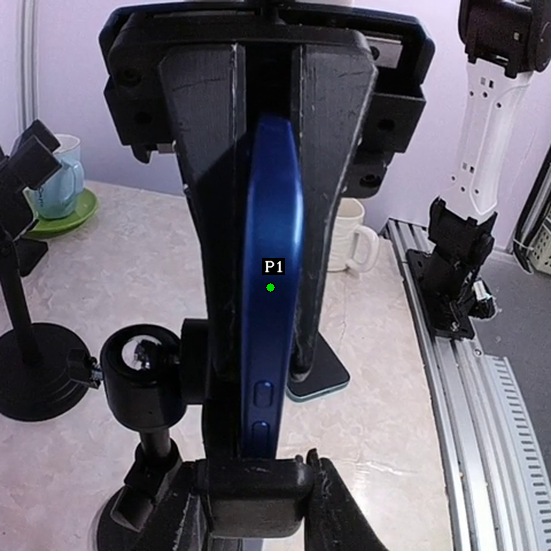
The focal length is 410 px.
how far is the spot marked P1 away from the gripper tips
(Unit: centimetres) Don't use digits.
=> Six centimetres.
